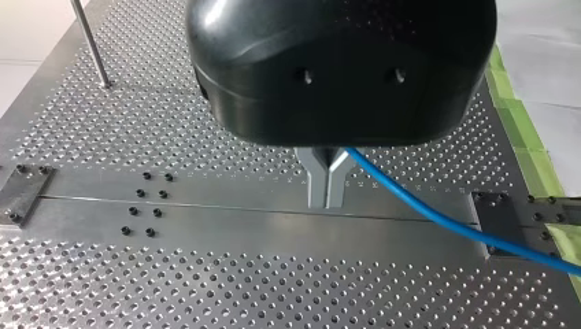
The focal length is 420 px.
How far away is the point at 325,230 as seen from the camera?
0.530 metres

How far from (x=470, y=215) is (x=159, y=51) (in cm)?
60.3

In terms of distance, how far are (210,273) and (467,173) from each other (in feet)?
1.263

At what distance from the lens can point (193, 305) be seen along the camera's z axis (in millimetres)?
460

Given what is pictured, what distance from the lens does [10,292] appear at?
0.461 metres

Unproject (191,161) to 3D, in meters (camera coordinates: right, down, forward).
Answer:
(-0.150, -0.024, 0.599)

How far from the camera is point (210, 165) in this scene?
59.5 centimetres

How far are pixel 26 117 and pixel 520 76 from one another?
84.2 cm

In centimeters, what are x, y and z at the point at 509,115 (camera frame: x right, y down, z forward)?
(35.1, -10.1, 68.7)

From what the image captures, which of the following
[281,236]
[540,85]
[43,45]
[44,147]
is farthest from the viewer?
[43,45]

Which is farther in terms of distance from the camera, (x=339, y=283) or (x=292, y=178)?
(x=292, y=178)

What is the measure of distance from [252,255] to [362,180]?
19.2 cm

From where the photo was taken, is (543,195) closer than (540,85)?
Yes

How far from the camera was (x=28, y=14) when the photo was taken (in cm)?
164.7

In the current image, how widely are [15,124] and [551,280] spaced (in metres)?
0.770

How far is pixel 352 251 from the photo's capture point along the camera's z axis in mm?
512

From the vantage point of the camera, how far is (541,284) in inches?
19.32

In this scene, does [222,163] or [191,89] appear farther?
[191,89]

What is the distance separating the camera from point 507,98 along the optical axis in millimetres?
718

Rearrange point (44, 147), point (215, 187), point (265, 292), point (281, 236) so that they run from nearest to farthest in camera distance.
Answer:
point (265, 292) → point (281, 236) → point (215, 187) → point (44, 147)

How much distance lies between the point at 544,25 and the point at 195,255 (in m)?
0.873

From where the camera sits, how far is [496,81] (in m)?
0.747

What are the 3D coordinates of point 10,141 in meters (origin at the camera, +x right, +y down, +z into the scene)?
(-0.417, -0.052, 0.611)
